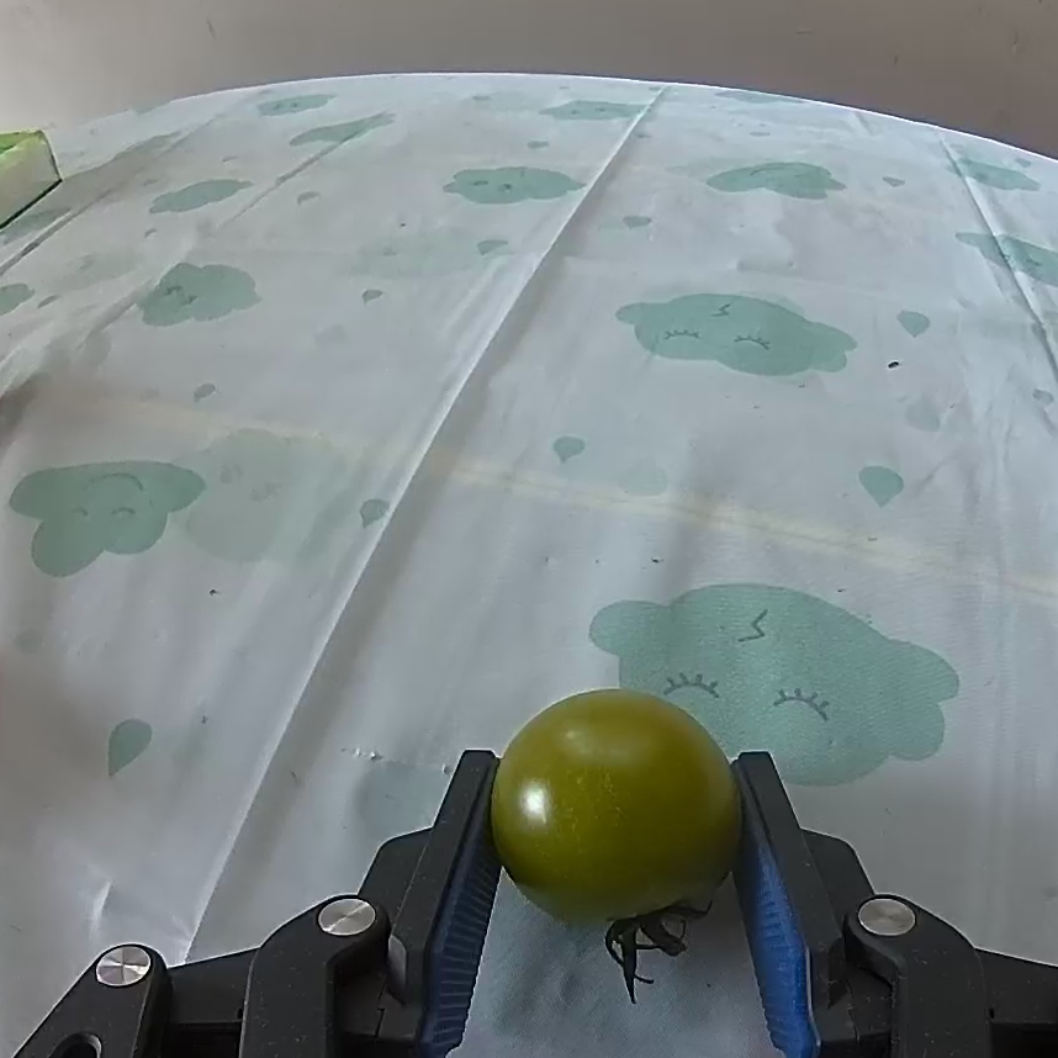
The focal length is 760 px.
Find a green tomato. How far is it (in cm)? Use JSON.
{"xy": [617, 803], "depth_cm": 9.8}
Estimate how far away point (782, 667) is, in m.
0.146
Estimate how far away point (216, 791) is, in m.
0.127
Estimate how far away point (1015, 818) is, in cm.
12.3
